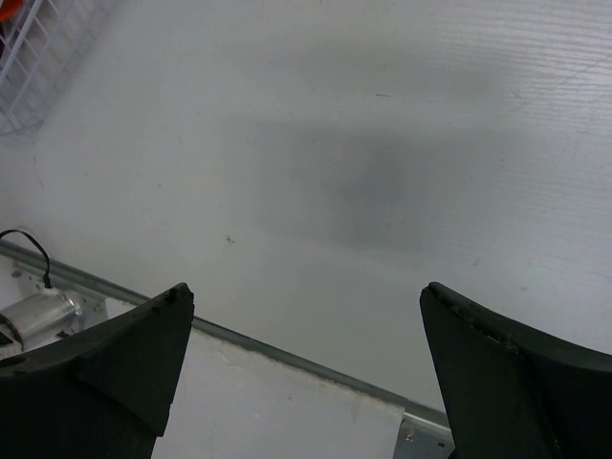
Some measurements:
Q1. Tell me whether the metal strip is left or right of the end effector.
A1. right

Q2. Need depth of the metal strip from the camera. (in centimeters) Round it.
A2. 35

